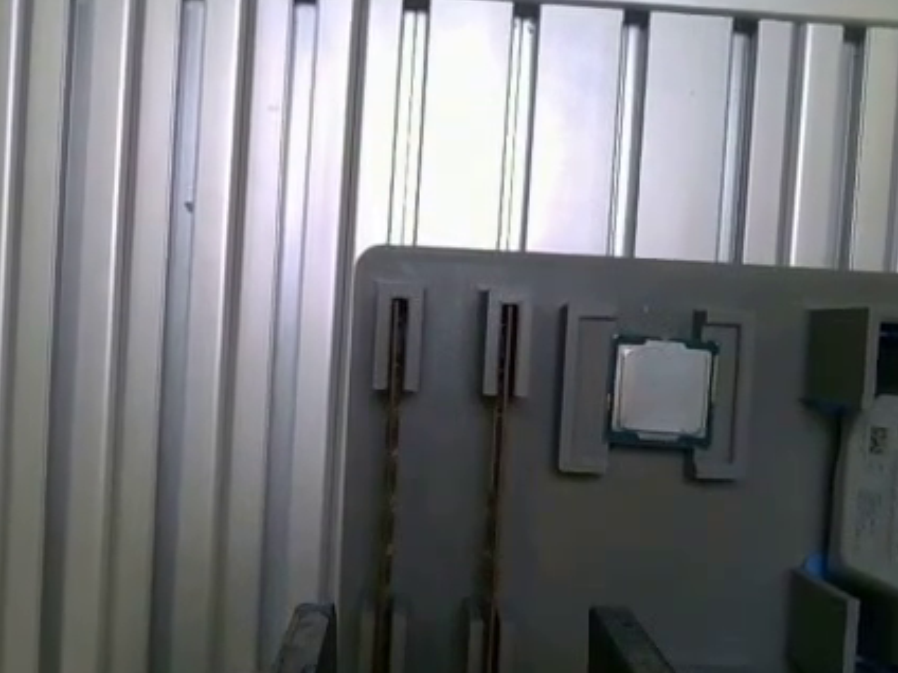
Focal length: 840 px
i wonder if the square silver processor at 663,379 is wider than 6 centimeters Nope.
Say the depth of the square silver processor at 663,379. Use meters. The camera is 0.282 meters from the square silver processor at 663,379.
